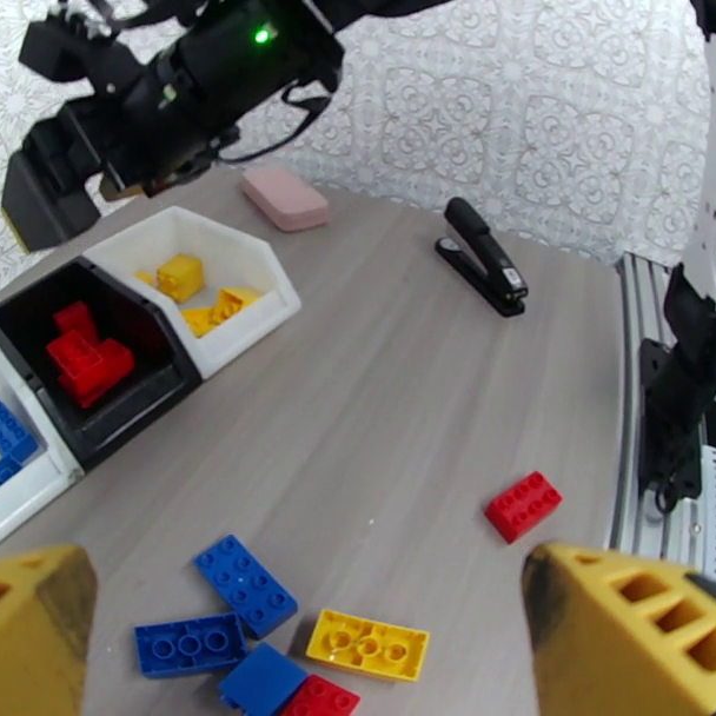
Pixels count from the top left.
closest to claw, the black bin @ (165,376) or the yellow brick @ (378,650): yellow brick
the blue lego @ (247,588) approach depth from the gripper tips (metres): 0.109
required vertical TCP shift to the blue lego @ (247,588), wrist frame (metres; positive means down): 0.166
